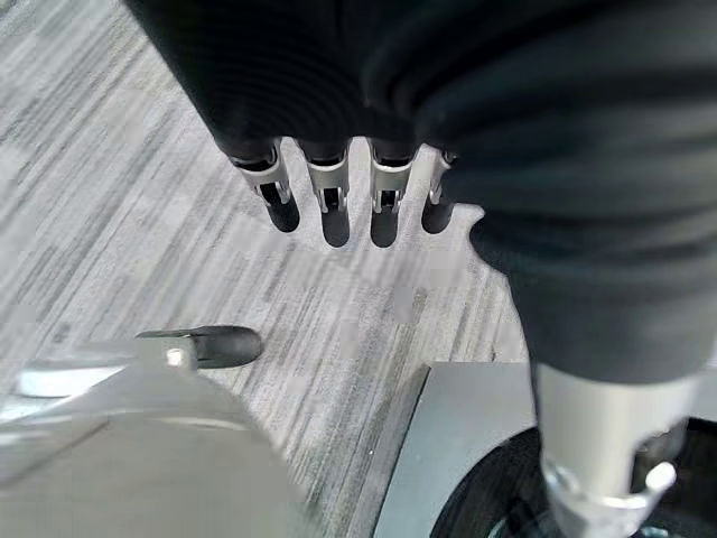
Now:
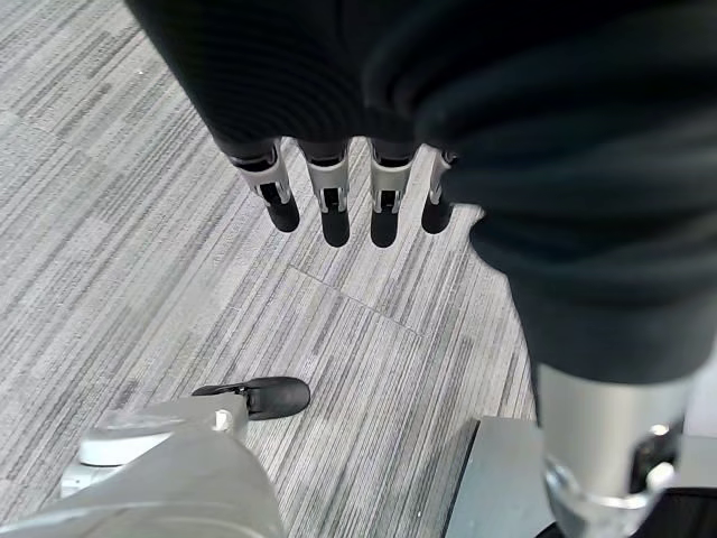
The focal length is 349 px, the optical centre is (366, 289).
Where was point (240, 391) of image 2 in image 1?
[186, 337]
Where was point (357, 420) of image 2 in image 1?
[312, 366]
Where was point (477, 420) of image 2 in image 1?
[429, 366]
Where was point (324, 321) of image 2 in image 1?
[276, 267]
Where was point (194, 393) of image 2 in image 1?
[136, 337]
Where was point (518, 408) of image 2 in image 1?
[468, 354]
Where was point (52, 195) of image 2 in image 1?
out of view
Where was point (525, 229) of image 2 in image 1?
on the gripper
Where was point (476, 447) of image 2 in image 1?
[427, 390]
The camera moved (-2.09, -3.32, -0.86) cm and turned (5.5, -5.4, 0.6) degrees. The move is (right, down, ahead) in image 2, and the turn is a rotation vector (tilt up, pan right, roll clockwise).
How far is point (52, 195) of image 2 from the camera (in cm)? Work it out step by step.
Same point in image 1: out of view, so can't triangulate
Depth ≈ 53.0 cm
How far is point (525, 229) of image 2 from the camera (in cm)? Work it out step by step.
Same point in image 1: it moves with the camera, so can't triangulate
Depth ≈ 6.2 cm
